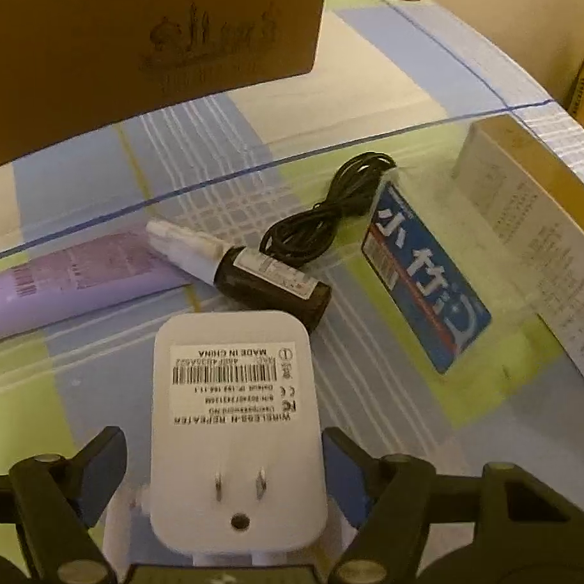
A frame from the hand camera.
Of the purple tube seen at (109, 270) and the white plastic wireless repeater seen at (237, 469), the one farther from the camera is the purple tube.
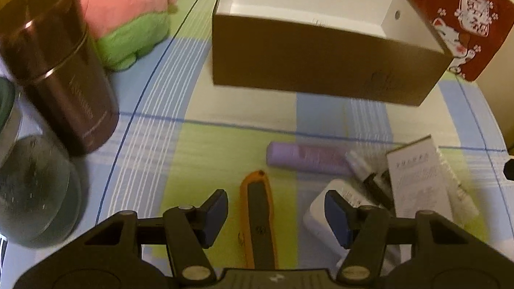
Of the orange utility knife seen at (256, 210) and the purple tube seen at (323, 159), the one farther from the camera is the purple tube.
